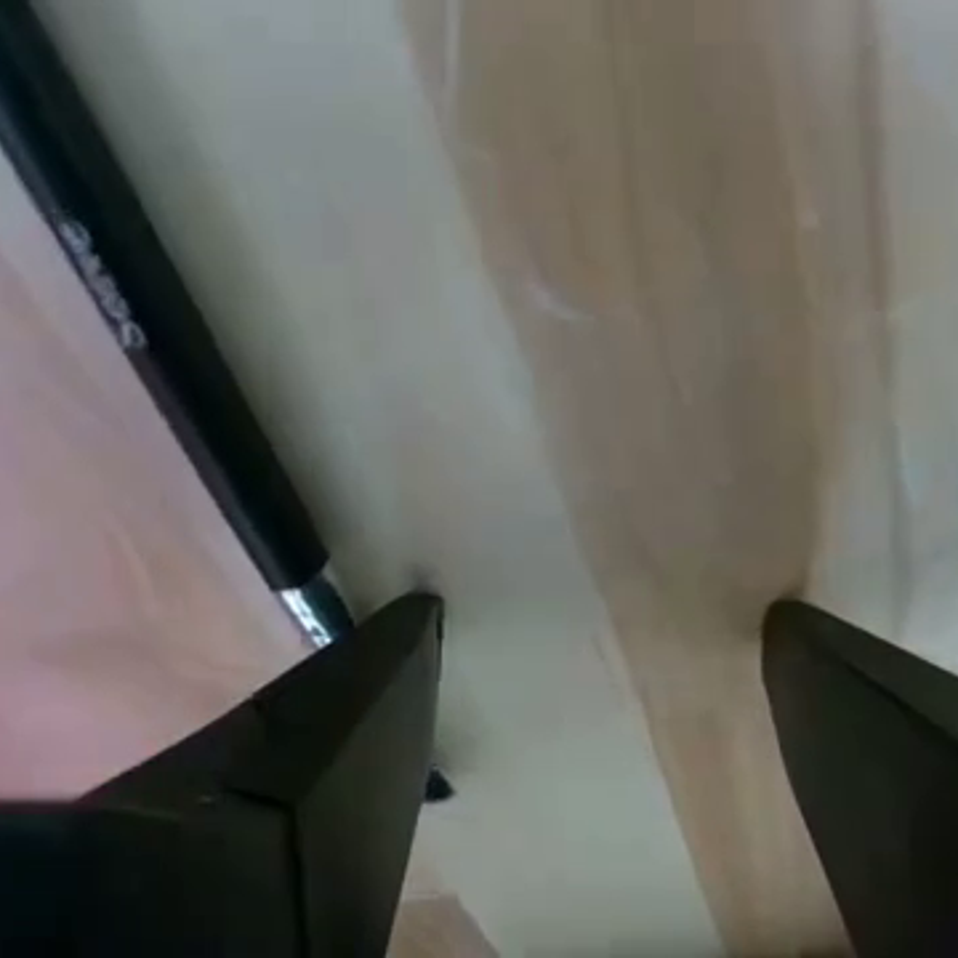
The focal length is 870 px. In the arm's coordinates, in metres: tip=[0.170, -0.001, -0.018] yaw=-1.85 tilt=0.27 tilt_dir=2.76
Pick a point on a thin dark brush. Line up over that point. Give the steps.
Thin dark brush: at (131, 288)
Where the gripper would land: (603, 589)
Error right in the image ≈ -0.048 m
Error up in the image ≈ 0.044 m
Image right, in the arm's axes = (cos(yaw), sin(yaw)) = (cos(-1.85), sin(-1.85)) = (-0.276, -0.961)
Image up, in the arm's axes = (-sin(yaw), cos(yaw)) = (0.961, -0.276)
Move = error right × image right + error up × image up = -0.048 × (-0.276, -0.961) + 0.044 × (0.961, -0.276) = (0.056, 0.034) m
New position = tip + move = (0.170, -0.001) + (0.056, 0.034) = (0.226, 0.033) m
Distance to move = √(0.056² + 0.034²) = 0.066 m
Already lined up (within 0.02 m)? 0.066 ≥ 0.02, so no
